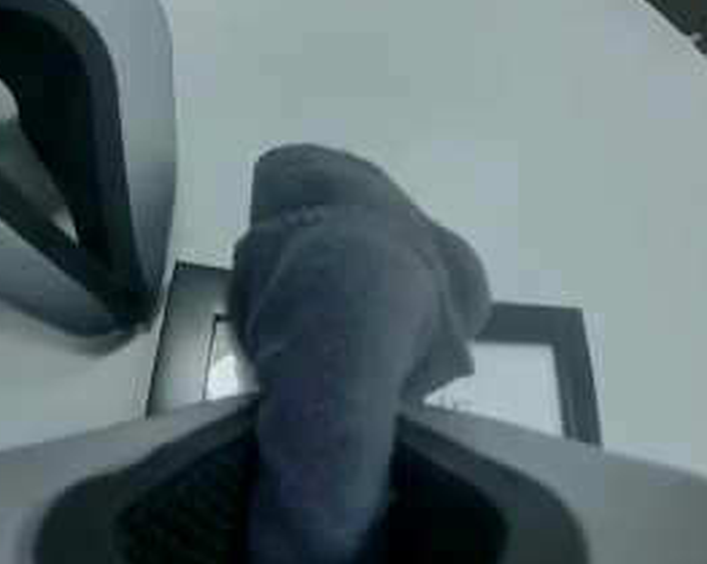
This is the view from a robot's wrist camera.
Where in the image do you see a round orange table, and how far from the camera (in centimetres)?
I can't answer that: there isn't a round orange table in the photo.

Point to the cloth.
(346, 325)

Kindly provide the distance between the spot at (203, 17) and the spot at (58, 311).
16cm.

